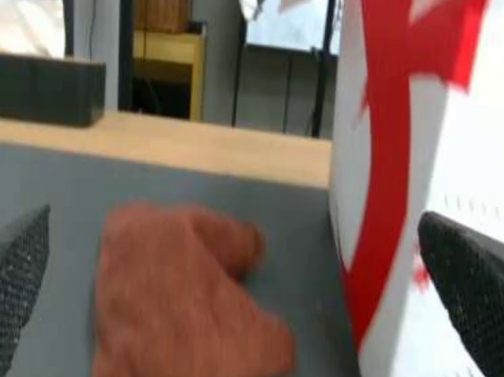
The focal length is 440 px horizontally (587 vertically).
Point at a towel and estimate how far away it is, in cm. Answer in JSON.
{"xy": [176, 318], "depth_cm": 21.7}
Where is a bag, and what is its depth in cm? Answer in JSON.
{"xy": [484, 119], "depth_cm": 17.5}
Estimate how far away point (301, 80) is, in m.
2.502
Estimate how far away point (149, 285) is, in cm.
23.2
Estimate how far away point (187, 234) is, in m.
0.242
